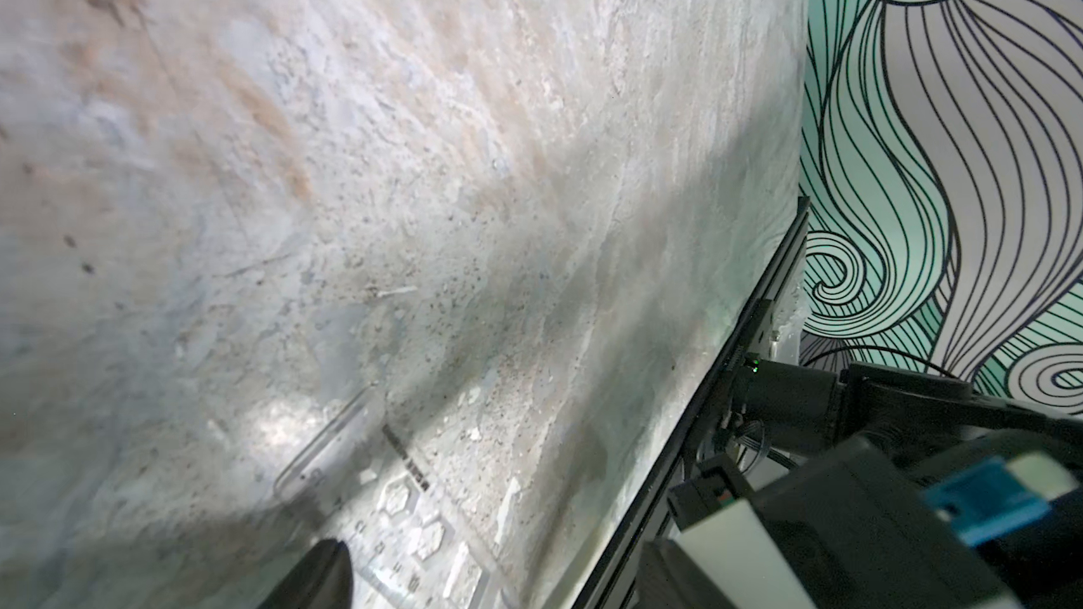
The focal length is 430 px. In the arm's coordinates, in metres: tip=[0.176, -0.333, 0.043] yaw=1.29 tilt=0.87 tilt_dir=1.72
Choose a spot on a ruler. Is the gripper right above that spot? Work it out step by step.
Ruler: pixel (370, 495)
Spot straight below the gripper: (402, 499)
Error right in the image ≈ -0.010 m
Error up in the image ≈ 0.005 m
Image right, in the arm's axes = (cos(yaw), sin(yaw)) = (cos(1.29), sin(1.29)) = (0.277, 0.961)
Image up, in the arm's axes = (-sin(yaw), cos(yaw)) = (-0.961, 0.277)
Move = error right × image right + error up × image up = -0.010 × (0.277, 0.961) + 0.005 × (-0.961, 0.277) = (-0.008, -0.008) m
Goal = tip + move = (0.176, -0.333) + (-0.008, -0.008) = (0.168, -0.341) m
Distance to move = √((-0.008)² + (-0.008)²) = 0.011 m
Lined up (within 0.02 m)? 0.011 < 0.02, so yes
